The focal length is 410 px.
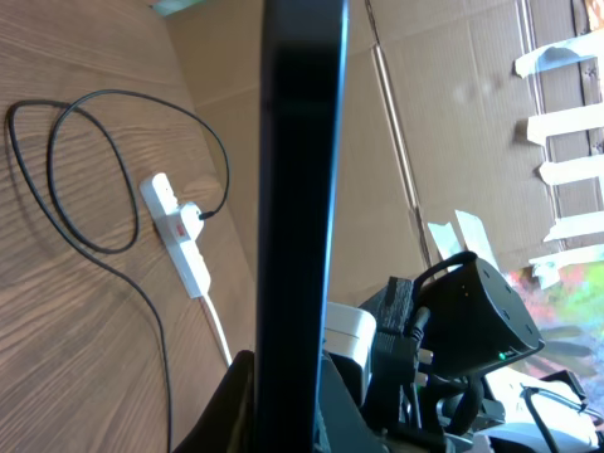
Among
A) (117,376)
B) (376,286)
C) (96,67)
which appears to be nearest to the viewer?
(117,376)

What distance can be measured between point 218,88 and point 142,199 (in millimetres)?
483

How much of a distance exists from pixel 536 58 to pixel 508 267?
1.568 feet

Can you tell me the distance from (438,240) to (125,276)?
77.3 centimetres

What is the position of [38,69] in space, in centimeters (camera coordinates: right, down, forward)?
(-29.2, -17.4, 42.7)

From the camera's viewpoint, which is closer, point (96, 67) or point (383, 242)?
point (96, 67)

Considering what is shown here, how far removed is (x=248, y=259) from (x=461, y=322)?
33.87 inches

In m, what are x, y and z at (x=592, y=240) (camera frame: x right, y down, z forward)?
(0.684, 0.034, 1.021)

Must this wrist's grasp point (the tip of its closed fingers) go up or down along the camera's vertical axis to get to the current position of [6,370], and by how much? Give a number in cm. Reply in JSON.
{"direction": "down", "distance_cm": 7.7}

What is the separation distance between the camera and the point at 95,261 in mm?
435

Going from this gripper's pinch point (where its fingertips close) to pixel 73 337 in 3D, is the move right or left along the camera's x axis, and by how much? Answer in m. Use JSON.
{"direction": "left", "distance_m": 0.211}

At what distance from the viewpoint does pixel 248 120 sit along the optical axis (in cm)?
99.3

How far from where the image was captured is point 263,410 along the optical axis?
0.063m

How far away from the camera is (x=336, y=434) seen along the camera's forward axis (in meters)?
0.061

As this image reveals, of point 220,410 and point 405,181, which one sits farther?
point 405,181

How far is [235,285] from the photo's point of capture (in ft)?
3.008

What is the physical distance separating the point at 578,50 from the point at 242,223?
833 millimetres

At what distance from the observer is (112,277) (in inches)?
18.23

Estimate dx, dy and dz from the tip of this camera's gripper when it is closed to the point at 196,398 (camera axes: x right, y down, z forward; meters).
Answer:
(-0.146, 0.219, 0.494)

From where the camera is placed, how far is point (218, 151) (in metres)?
1.006

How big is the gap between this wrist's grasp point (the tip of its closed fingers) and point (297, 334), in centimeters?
4.1

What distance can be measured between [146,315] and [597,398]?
3.977 feet

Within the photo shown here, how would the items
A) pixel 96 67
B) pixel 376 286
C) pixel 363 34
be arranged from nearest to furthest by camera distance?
pixel 96 67, pixel 363 34, pixel 376 286

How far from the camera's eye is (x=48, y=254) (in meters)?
0.370

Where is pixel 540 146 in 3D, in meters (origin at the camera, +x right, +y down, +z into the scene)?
(0.533, -0.180, 0.961)

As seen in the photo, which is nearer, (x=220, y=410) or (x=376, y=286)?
(x=220, y=410)

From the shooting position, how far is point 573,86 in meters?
0.925
